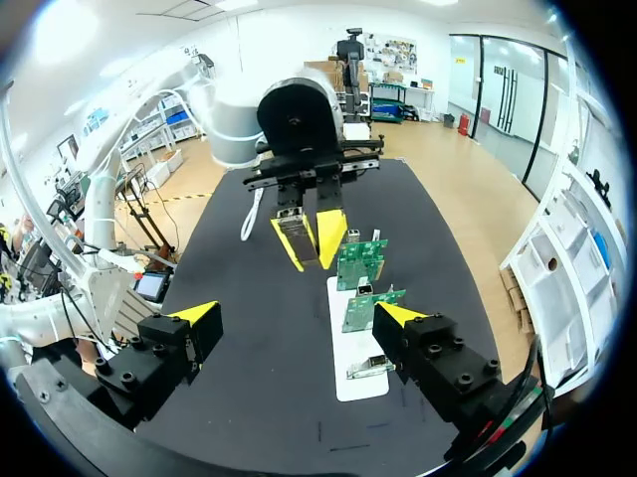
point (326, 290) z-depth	37.6 centimetres
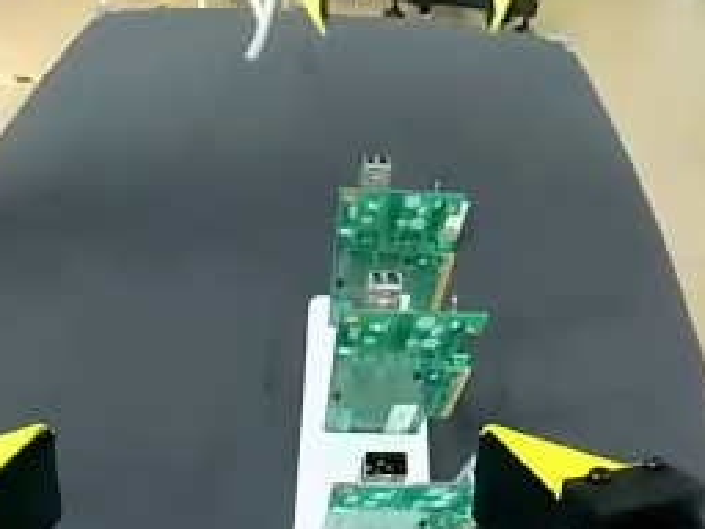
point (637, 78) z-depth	218.3 centimetres
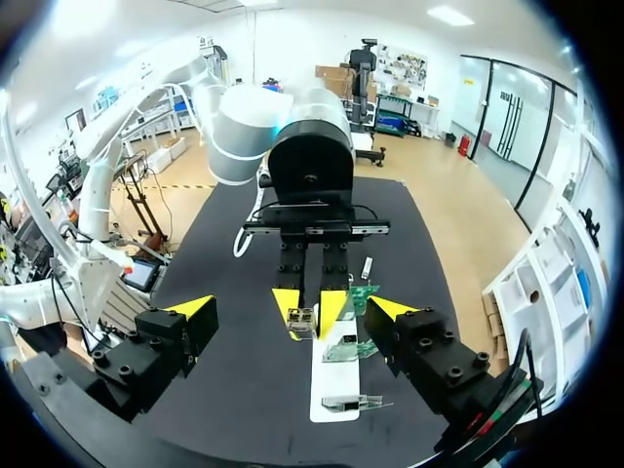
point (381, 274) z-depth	41.9 centimetres
